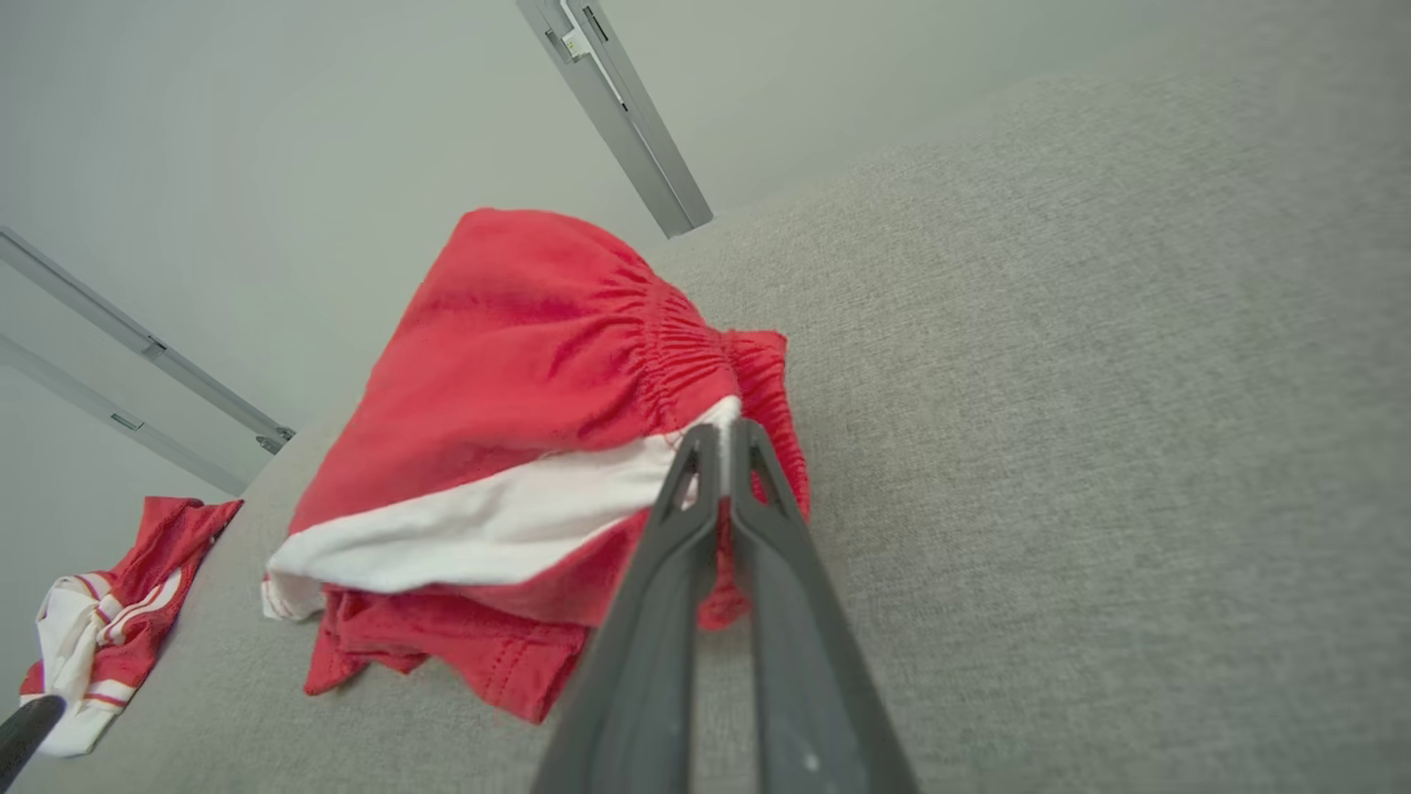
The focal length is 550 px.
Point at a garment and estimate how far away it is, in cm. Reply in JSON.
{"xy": [556, 365], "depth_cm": 13.0}
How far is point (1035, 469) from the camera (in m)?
0.15
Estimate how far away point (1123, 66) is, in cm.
25.7
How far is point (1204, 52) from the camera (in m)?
0.24
